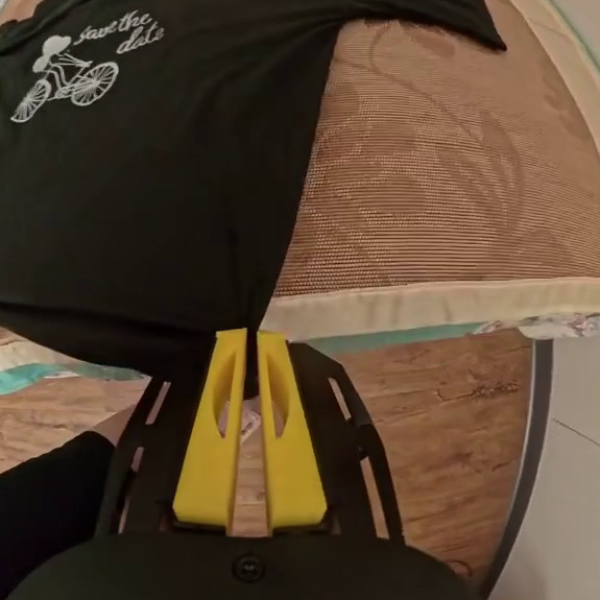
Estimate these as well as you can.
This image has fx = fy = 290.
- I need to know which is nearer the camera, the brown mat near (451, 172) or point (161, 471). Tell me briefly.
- That's point (161, 471).
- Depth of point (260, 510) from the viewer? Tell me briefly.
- Point (260, 510) sits about 74.3 cm away.
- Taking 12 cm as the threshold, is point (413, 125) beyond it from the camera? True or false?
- True.
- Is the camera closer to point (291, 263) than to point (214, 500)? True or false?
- False.
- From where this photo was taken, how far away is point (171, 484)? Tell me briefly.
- Looks like 5.5 cm.
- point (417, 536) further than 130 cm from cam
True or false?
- False.
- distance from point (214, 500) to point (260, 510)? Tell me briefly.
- approx 91.6 cm
